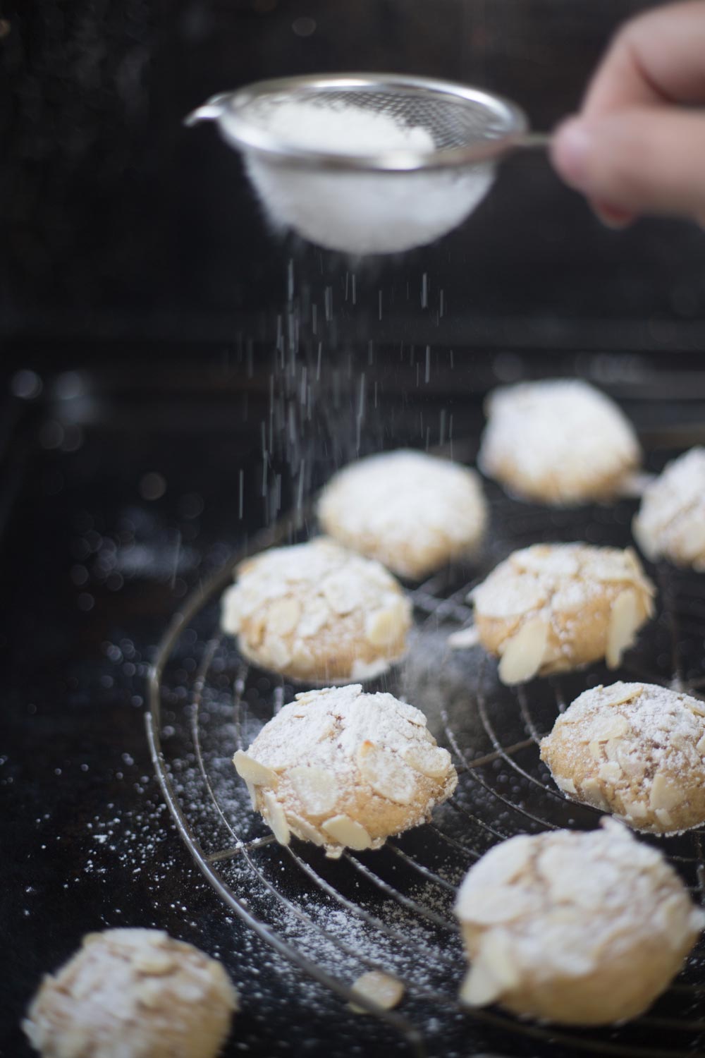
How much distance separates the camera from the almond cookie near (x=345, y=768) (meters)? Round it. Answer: Maybe 0.27m.
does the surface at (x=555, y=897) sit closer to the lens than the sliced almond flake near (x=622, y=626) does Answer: yes
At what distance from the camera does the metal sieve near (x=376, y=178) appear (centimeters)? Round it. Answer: Approximately 30cm.
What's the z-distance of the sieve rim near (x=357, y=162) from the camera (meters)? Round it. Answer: Roughly 0.28m.
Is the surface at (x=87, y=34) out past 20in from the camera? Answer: no
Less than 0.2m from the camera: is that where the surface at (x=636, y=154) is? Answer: no
